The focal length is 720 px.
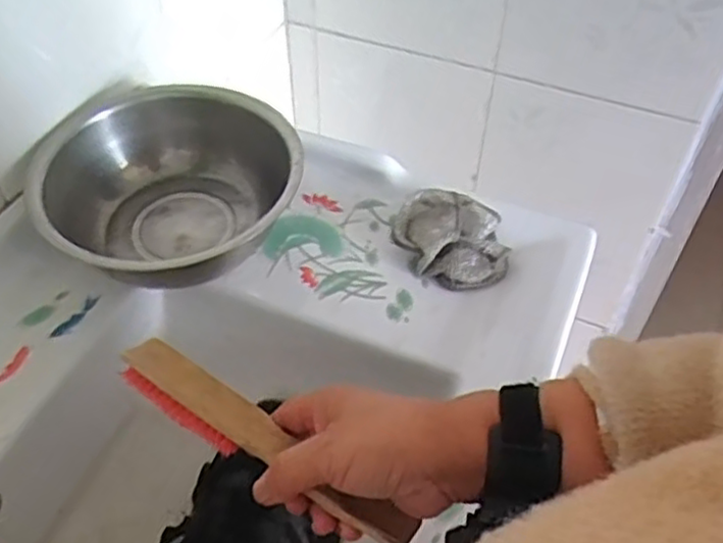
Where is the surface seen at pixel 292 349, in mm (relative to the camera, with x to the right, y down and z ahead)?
(-58, 65, 598)

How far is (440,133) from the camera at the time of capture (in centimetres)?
99.9

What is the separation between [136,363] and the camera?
1.481 feet

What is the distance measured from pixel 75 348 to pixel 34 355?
0.031 metres

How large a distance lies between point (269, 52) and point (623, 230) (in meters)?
0.576

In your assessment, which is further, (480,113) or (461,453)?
(480,113)

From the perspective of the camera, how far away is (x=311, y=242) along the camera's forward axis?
63.3 cm

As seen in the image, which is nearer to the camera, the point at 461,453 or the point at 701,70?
the point at 461,453

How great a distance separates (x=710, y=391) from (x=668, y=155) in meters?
0.678

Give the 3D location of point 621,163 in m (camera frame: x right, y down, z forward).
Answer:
(0.344, -0.142, 0.950)

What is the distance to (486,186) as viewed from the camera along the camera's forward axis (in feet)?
3.438

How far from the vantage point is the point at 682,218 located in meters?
1.111

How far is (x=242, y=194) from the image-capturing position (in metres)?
0.667

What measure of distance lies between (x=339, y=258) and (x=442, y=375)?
5.44 inches

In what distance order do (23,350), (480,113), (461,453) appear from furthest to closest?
(480,113) → (23,350) → (461,453)

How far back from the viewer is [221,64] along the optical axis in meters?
1.045

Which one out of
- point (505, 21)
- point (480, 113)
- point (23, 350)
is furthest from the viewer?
point (480, 113)

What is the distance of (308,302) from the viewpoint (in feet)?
1.946

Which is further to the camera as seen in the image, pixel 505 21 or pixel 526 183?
pixel 526 183

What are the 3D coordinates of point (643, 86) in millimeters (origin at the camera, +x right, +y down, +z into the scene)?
(321, -211, 818)

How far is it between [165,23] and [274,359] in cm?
63.6

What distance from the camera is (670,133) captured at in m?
0.885

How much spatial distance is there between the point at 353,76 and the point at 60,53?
0.413 m
